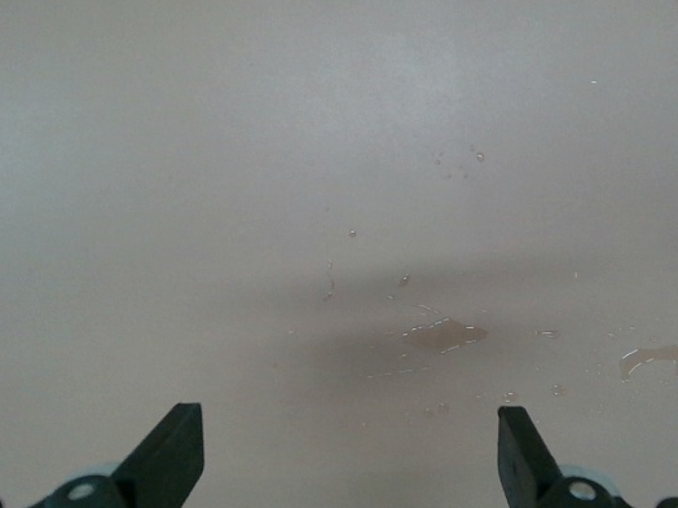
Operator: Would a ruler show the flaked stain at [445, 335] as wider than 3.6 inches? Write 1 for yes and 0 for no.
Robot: 0
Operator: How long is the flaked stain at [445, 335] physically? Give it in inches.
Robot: 2.8
